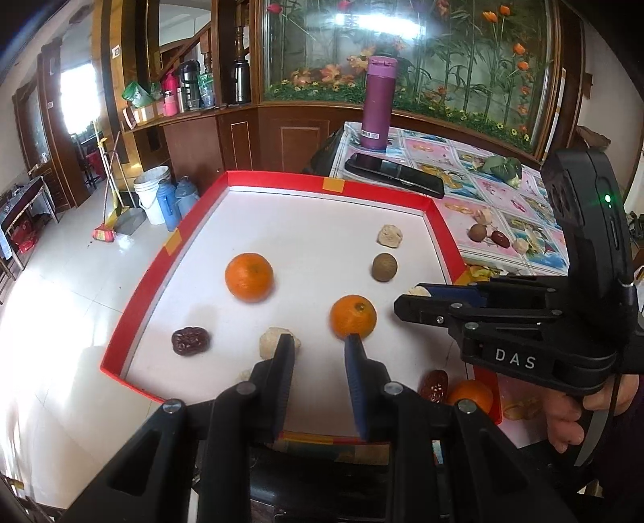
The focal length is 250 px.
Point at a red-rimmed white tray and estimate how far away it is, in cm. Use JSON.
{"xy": [316, 227], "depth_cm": 25.0}
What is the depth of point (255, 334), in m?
0.164
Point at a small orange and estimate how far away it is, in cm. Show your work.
Location: (249, 273)
Edges: (249, 253), (249, 302)
Apparent size = 302 - 253 = 49 px
True size ≈ 3.4 cm
Distance = focal length · true size / apparent size = 250 · 3.4 / 49 = 17.3 cm
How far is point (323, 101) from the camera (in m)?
1.122
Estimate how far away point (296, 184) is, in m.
0.283
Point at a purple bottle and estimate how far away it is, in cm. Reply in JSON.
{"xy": [381, 71], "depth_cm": 35.3}
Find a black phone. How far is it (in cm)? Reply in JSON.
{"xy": [397, 175], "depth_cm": 36.2}
